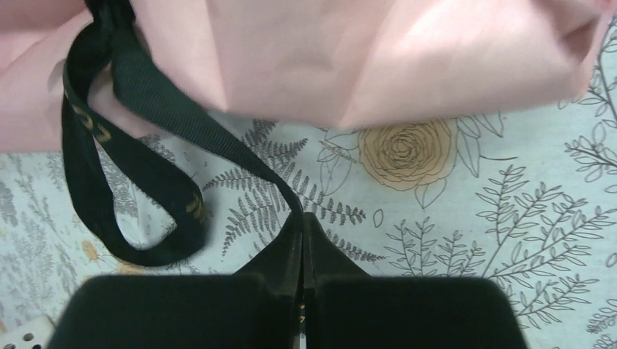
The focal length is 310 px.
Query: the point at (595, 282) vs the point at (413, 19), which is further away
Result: The point at (595, 282)
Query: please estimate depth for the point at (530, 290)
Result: About 4.9 inches
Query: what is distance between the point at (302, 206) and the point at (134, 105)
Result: About 3.5 inches
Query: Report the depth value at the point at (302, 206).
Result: About 6.4 inches
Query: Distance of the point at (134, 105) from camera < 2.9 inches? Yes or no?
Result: No
